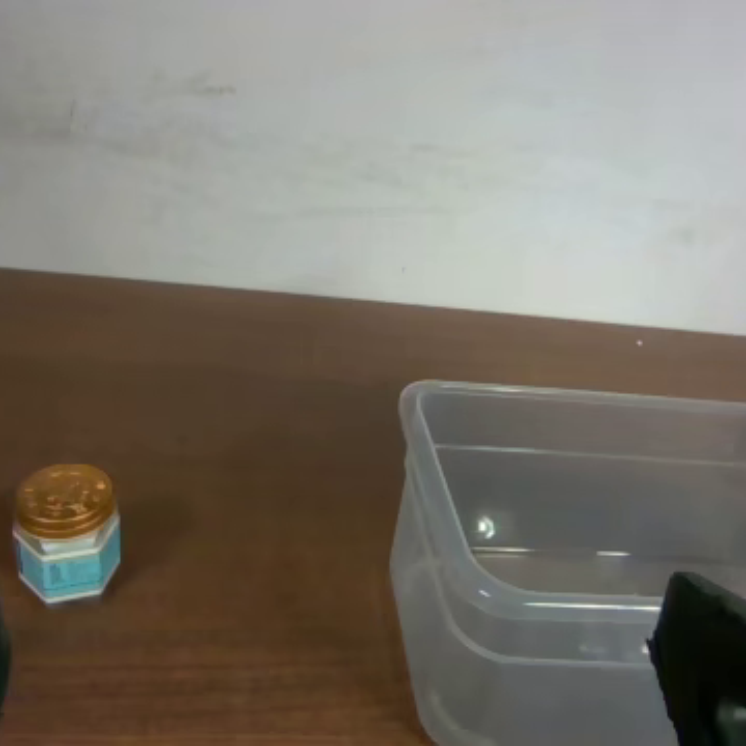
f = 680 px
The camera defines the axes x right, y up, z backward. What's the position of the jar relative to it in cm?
[-11.1, -5.8, -27.6]
